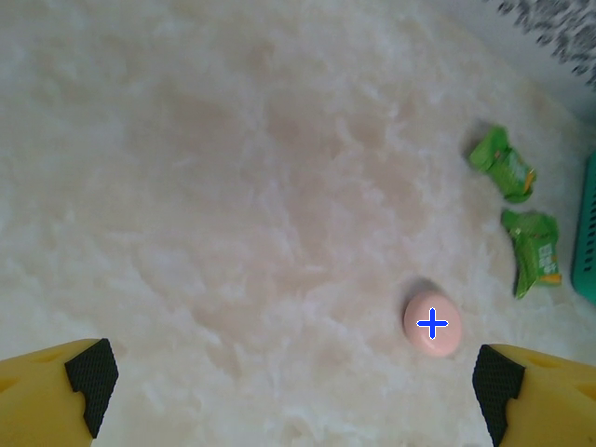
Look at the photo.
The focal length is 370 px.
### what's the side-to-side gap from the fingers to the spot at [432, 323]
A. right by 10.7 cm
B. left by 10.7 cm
A.

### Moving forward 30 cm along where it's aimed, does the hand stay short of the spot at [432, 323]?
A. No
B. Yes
A.

